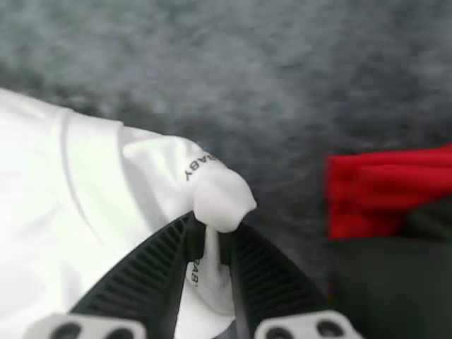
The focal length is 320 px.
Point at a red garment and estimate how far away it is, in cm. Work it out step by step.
Position in the image: (381, 186)
Endpoints: (386, 152), (394, 231)
Size in the image = sqrt((394 - 386)^2 + (231 - 152)^2) = 79 px
Real size ≈ 2.8 cm
Depth = focal length * real size / size in the image = 320 * 2.8 / 79 = 11.3 cm
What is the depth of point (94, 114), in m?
0.126
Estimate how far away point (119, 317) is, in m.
0.077
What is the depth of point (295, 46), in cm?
12.8
